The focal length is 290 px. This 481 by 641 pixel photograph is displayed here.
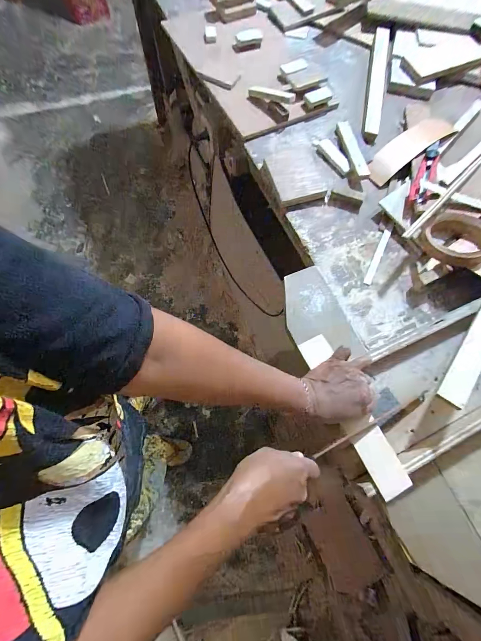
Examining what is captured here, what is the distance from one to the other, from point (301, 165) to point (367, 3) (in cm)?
53.0

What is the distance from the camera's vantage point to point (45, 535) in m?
0.192

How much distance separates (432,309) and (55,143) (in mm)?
2004

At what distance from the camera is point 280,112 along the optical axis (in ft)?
2.015

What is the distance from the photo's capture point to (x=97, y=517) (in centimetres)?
22.6

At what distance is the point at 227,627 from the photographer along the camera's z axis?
0.974 meters

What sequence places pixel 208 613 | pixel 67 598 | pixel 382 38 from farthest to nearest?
1. pixel 208 613
2. pixel 382 38
3. pixel 67 598

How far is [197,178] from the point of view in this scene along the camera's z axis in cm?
125.1

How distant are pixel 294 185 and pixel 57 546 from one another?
58.2 cm

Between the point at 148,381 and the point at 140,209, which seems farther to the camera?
the point at 140,209

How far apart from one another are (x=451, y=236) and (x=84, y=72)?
221.2cm

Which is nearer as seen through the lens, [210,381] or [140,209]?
[210,381]

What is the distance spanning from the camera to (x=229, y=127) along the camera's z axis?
0.707 meters

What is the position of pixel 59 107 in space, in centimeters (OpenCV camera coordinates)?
(-96.7, -114.0, 153.3)

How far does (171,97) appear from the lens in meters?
1.360

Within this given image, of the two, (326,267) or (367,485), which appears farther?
(326,267)

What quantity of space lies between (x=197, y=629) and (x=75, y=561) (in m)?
1.182

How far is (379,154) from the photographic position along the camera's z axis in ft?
1.886

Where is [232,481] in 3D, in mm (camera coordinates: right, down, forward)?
(-8, 152, 269)

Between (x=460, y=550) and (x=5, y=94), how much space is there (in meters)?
2.541

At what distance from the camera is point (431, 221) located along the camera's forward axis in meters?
0.488

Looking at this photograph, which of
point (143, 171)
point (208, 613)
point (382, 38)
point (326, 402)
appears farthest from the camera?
point (143, 171)

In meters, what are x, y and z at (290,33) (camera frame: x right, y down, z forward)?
(0.122, -0.708, 0.706)
